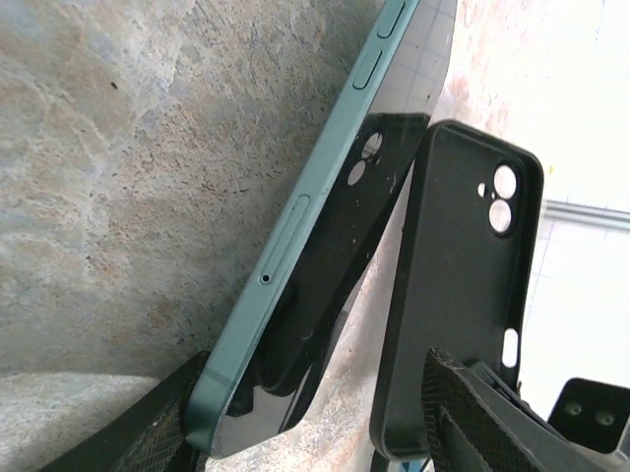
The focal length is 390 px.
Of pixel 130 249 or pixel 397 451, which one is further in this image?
pixel 397 451

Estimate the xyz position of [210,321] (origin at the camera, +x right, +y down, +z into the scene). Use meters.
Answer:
(-0.025, 0.020, 0.094)

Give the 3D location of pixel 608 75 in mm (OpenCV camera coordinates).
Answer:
(368, -203, 476)

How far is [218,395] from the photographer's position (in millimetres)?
74

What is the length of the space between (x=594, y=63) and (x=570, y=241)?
497 millimetres

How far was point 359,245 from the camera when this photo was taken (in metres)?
0.12

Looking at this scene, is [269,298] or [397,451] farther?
[397,451]

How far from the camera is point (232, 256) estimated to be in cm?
9.5

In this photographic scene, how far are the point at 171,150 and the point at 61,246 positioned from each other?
0.086ft

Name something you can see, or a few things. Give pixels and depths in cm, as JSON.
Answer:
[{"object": "case", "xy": [463, 256], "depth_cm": 17.7}, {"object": "phone", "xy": [295, 236], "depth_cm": 8.3}]

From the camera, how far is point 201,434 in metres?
0.07

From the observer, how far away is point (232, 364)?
0.249 feet

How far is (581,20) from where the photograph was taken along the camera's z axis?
42.0 cm

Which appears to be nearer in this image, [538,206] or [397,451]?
[397,451]

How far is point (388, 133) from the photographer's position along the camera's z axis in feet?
0.39

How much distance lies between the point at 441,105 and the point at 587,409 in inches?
7.56

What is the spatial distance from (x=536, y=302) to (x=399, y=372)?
83.1 cm

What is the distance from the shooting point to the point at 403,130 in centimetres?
12.8
